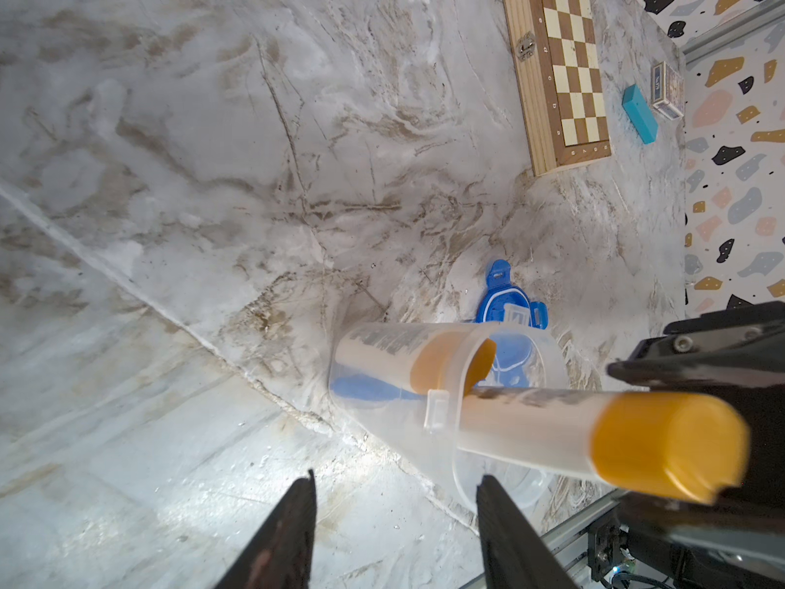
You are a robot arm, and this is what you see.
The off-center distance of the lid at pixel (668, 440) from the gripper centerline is 7.6 cm to the right.
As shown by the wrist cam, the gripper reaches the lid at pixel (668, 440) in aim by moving up.
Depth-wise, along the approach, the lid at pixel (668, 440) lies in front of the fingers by 0.5 cm.
